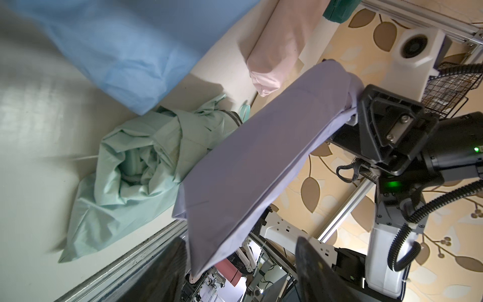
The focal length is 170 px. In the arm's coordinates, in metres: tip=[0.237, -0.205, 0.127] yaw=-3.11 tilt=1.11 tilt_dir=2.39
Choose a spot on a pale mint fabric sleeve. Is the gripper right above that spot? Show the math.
Pale mint fabric sleeve: at (151, 150)
Going straight down, the gripper lands at: (167, 185)
Gap right in the picture ≈ 0.009 m, ignoring height (the point only appears left of the landing spot because of the viewpoint)
Gap up in the picture ≈ 0.011 m
Picture right, in the arm's axes = (cos(yaw), sin(yaw)) = (cos(-3.11), sin(-3.11)) = (-1.000, -0.032)
Picture up, in the arm's axes = (-sin(yaw), cos(yaw)) = (0.032, -1.000)
Move = gap right · picture right + gap up · picture up = 0.009 · (-1.000, -0.032) + 0.011 · (0.032, -1.000) = (-0.009, -0.011) m
Goal = tip + move = (0.237, -0.205) + (-0.009, -0.011) = (0.228, -0.216) m
Length of the move = √((-0.009)² + (-0.011)²) = 0.014 m
Lined up (within 0.02 m)? 0.014 < 0.02, so yes
